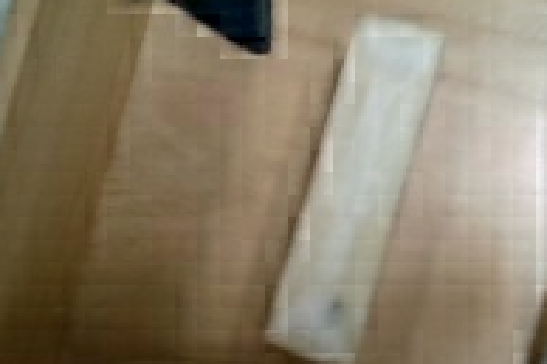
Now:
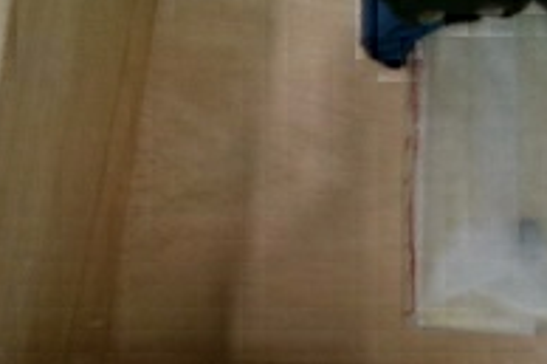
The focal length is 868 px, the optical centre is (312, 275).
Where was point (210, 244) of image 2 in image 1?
[172, 249]
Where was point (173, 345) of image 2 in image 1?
[127, 337]
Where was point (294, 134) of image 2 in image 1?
[259, 160]
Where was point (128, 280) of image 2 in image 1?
[92, 273]
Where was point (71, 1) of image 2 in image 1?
[81, 21]
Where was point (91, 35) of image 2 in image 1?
[92, 52]
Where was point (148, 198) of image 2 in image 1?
[119, 201]
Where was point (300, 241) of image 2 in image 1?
[254, 256]
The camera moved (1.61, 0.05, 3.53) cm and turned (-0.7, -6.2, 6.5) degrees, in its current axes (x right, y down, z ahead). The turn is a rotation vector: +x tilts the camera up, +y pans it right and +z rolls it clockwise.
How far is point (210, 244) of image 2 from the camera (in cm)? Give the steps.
Match in image 1: (172, 249)
Lens distortion: small
Corrected for the turn = (172, 249) rotated by (0.7, 6.2, -6.5) degrees = (264, 249)
Disparity in x = 264 − 210 = 54 px
Pixels from centre = 264 − 312 = -48 px
Depth = (focal length × move right − pixels from centre × move ahead) / disparity = (868 × 1.61 − (-48) × 3.53) / 54 = (1397.48 − (-169.44)) / 54 = 1566.92 / 54 = 29.0 cm
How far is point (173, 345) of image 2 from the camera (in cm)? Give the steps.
Match in image 1: (127, 337)
Lens distortion: small
Corrected for the turn = (127, 337) rotated by (0.7, 6.2, -6.5) degrees = (231, 340)
Disparity in x = 231 − 173 = 58 px
Pixels from centre = 231 − 312 = -81 px
Depth = (focal length × move right − pixels from centre × move ahead) / disparity = (868 × 1.61 − (-81) × 3.53) / 58 = (1397.48 − (-285.93)) / 58 = 1683.41 / 58 = 29.0 cm
